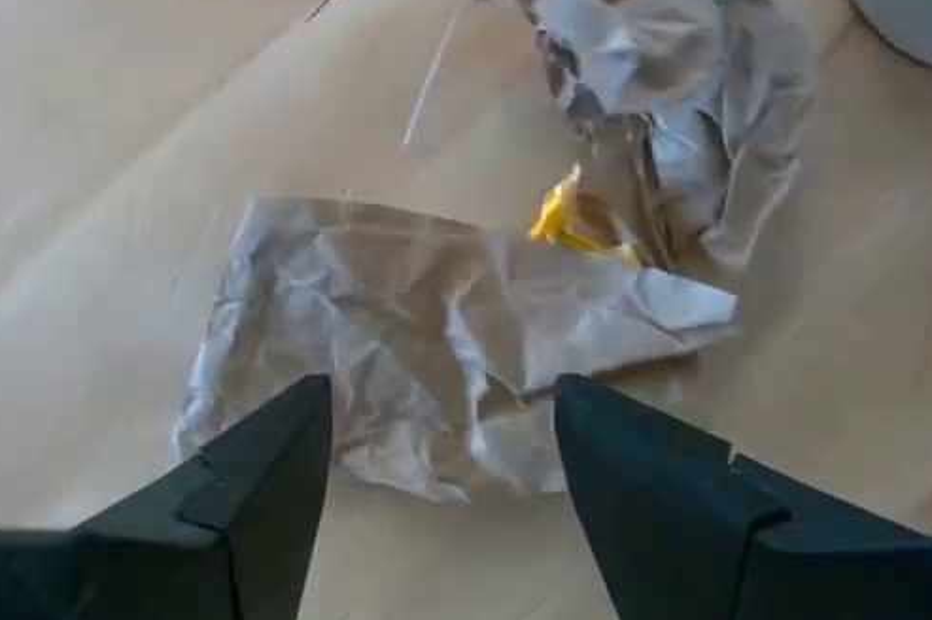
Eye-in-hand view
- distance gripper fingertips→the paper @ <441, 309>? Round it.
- Roughly 2 centimeters
